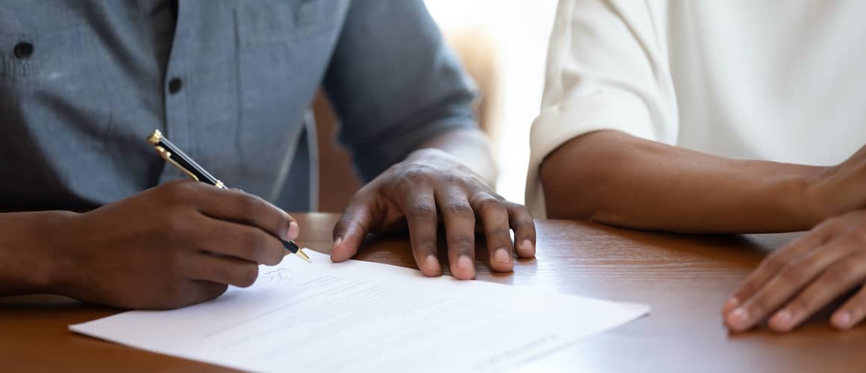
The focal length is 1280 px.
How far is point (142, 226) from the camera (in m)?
0.777
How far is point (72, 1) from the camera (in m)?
1.184
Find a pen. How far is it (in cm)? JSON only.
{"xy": [201, 174], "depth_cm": 83.8}
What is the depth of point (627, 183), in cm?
99.2
